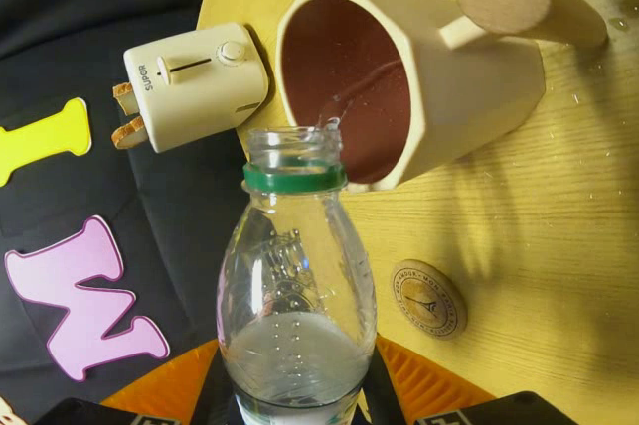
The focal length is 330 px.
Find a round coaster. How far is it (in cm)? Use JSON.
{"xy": [427, 297], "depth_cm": 27.6}
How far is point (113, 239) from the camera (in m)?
0.58
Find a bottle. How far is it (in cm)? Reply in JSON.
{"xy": [295, 279], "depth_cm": 9.2}
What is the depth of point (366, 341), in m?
0.10
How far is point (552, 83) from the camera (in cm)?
10.8
